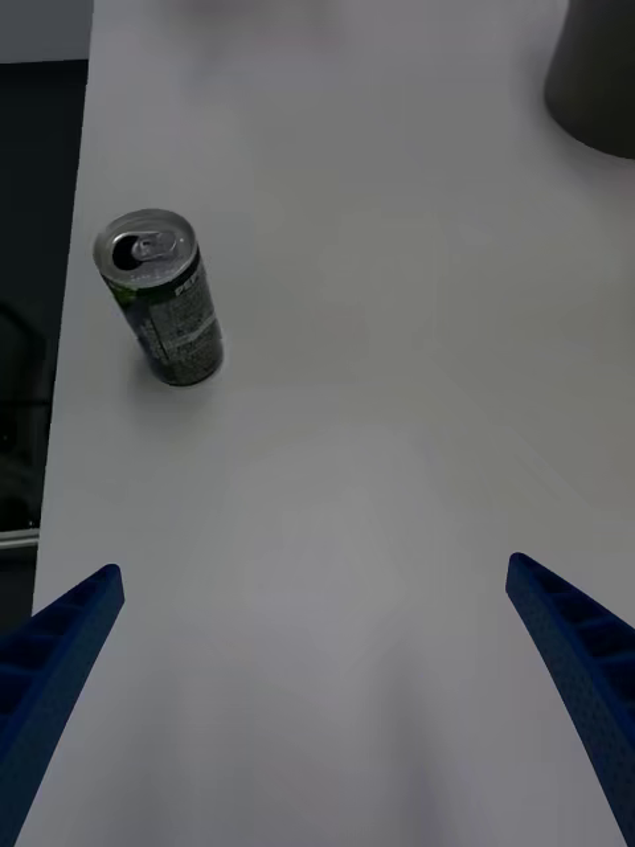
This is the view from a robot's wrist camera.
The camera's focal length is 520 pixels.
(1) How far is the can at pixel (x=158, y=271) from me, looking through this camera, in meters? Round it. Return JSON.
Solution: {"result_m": 0.26}
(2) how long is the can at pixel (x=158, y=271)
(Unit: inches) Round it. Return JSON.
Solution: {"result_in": 4}
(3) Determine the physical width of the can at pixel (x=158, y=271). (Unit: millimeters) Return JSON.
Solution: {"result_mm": 46}
